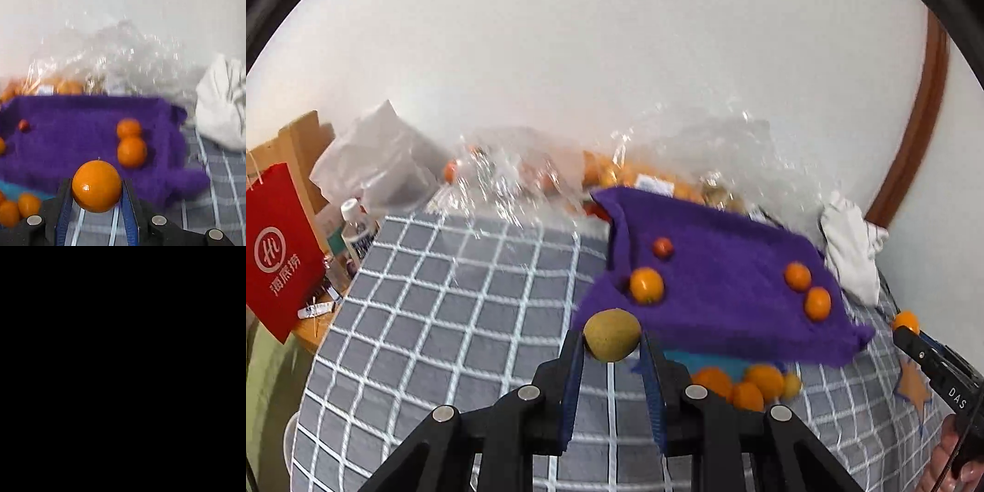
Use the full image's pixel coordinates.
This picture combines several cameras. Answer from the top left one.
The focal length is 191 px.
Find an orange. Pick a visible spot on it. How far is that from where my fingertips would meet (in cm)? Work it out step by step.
Where the fingertips would meet: pixel (98, 188), depth: about 12.9 cm
Orange: pixel (96, 190), depth: about 10.2 cm
Forward = object depth - fingertip depth = 10.2 - 12.9 = -2.7 cm
Right of the fingertips: about -0.1 cm
Down from the fingertips: about -0.7 cm
Distance = sqrt(forward^2 + right^2 + down^2) = sqrt((-2.7)^2 + (-0.1)^2 + (-0.7)^2) = 2.8 cm
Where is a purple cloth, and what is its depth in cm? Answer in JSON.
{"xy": [80, 142], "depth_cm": 32.4}
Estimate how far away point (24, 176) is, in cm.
24.9
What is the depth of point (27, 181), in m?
0.251
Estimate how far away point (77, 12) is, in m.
0.412
